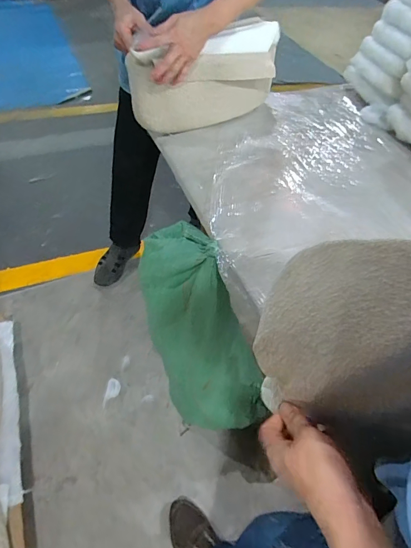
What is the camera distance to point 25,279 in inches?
59.91

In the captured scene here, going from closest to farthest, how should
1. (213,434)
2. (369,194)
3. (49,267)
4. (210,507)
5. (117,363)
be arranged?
(369,194) → (210,507) → (213,434) → (117,363) → (49,267)

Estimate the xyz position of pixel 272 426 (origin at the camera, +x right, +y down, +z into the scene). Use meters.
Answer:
(0.082, 0.182, 0.468)

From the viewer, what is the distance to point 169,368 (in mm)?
1071

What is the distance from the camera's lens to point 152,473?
118.8 centimetres

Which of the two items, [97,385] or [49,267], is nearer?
[97,385]

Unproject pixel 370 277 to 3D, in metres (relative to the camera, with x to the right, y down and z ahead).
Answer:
(0.164, 0.001, 0.365)

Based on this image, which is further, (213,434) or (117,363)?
(117,363)

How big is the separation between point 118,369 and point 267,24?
3.884 feet

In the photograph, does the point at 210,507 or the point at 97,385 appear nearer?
the point at 210,507

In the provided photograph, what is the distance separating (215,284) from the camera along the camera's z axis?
81.4 cm

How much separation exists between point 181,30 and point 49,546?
1.316 meters

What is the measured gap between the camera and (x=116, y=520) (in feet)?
3.578

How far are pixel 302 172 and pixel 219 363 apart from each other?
0.531m

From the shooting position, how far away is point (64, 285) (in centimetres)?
153.3

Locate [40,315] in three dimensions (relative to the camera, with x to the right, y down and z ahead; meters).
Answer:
(-0.649, 0.155, 1.489)

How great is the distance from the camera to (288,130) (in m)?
0.985

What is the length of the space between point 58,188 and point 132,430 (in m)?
1.270

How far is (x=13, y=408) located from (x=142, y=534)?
50.6cm

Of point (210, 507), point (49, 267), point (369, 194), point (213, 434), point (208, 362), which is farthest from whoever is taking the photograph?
point (49, 267)

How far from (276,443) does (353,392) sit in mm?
104

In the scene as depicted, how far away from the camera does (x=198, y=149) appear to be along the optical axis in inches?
35.27

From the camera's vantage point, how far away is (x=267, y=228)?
0.752 meters
